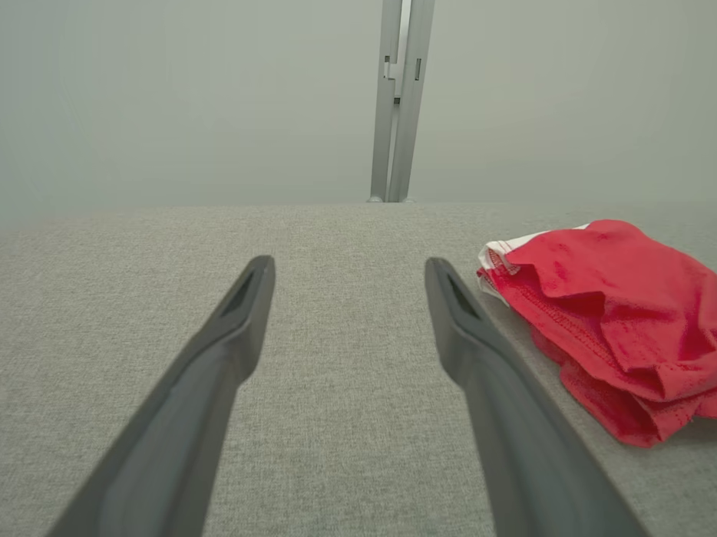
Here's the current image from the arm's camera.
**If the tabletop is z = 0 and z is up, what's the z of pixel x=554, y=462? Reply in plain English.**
Measured up from the tabletop, pixel x=554, y=462 is at 5.1 inches.

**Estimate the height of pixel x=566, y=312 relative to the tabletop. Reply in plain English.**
Relative to the tabletop, the height of pixel x=566, y=312 is 1.3 inches.

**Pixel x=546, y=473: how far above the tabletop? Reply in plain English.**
Measured up from the tabletop, pixel x=546, y=473 is at 5.1 inches.

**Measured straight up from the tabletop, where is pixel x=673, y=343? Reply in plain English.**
Relative to the tabletop, the height of pixel x=673, y=343 is 1.5 inches.

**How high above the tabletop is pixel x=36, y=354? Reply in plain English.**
Relative to the tabletop, the height of pixel x=36, y=354 is 0.0 inches.

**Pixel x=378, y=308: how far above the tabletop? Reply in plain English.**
Relative to the tabletop, the height of pixel x=378, y=308 is 0.0 inches.

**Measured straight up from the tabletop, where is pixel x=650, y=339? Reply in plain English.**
Measured up from the tabletop, pixel x=650, y=339 is at 1.5 inches.

